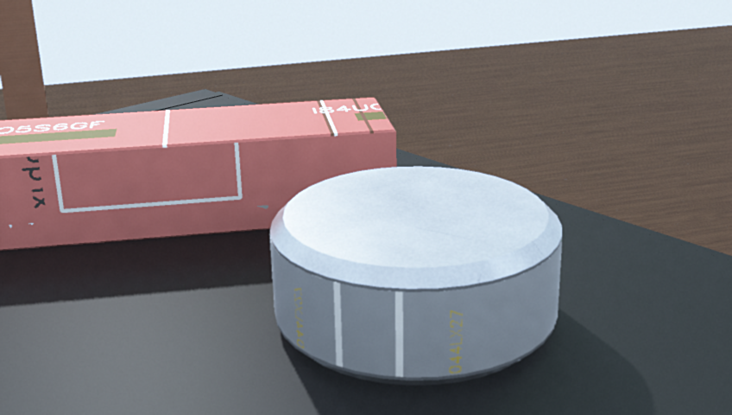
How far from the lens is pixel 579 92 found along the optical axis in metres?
4.73

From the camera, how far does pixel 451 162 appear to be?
12.573 ft

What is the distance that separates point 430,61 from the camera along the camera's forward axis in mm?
5366

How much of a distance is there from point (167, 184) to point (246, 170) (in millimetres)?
29

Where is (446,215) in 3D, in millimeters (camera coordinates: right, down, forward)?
(23, 2, 284)

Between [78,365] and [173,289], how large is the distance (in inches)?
1.98

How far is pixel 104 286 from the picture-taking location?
325mm

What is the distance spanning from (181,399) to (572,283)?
0.436 ft

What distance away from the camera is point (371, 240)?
0.27 metres

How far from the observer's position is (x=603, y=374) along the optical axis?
269mm

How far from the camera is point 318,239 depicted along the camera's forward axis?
0.885 feet

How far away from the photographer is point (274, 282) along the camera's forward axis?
0.29m

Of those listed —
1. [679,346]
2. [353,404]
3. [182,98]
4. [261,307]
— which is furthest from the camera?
[182,98]

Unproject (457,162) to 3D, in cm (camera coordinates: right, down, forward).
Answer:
(35.8, -17.7, 384.0)

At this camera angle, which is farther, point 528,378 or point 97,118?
point 97,118

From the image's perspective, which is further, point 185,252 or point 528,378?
point 185,252

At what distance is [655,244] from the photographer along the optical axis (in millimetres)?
348

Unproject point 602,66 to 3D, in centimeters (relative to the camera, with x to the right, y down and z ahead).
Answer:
(125.1, -74.5, 520.5)

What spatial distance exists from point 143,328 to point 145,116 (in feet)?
0.37

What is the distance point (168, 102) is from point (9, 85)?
2985 mm

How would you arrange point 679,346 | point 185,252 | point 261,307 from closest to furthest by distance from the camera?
point 679,346
point 261,307
point 185,252

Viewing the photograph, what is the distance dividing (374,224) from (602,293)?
8.4cm

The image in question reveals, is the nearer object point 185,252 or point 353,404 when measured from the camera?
point 353,404
